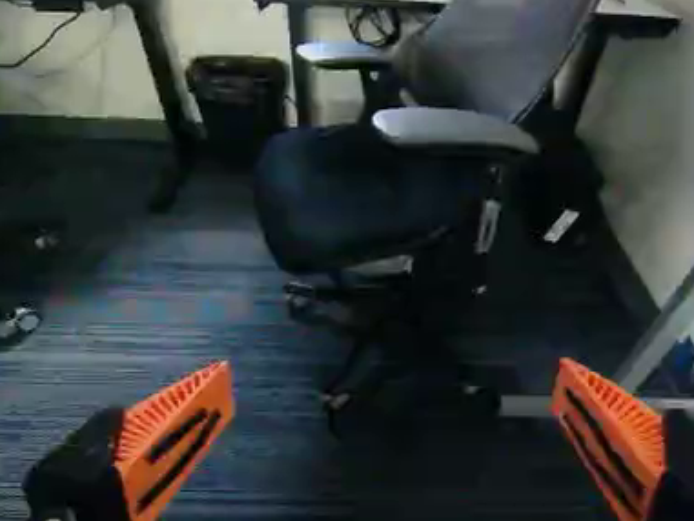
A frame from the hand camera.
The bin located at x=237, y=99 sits 1.73 m from the camera.
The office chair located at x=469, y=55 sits 0.81 m from the camera.
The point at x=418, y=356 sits 1.21 m from the camera.
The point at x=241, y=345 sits 1.26 m from the camera.
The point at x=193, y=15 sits 1.79 m from the camera.
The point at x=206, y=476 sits 0.99 m from the camera.
